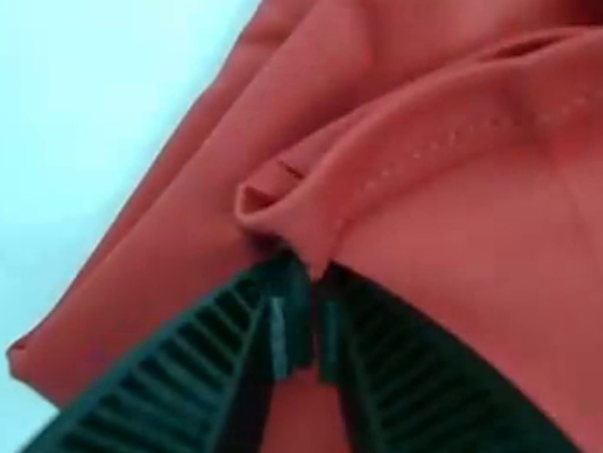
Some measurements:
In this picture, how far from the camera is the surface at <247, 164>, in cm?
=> 13.8 centimeters or so.
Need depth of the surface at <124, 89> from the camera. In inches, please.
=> I'd estimate 6.3 inches.
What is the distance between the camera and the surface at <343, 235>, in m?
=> Roughly 0.141 meters.
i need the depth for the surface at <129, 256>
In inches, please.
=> Somewhere near 5.8 inches.
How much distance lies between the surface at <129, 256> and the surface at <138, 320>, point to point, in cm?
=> That's roughly 1.3 centimeters.
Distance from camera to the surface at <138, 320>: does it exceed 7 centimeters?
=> Yes
